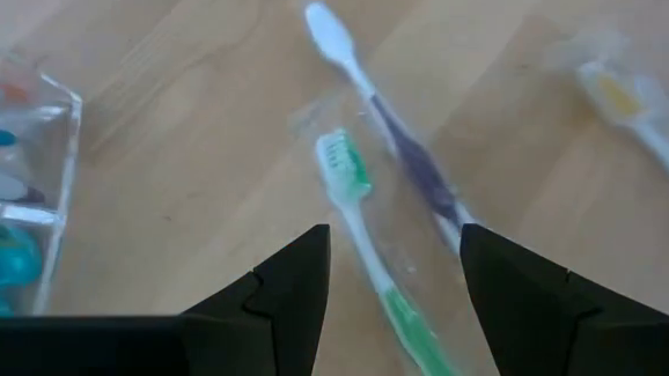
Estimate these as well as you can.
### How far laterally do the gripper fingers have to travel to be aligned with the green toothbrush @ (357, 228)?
11 millimetres to the left.

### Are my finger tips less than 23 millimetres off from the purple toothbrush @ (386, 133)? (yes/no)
No.

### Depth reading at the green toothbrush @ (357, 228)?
150 millimetres.

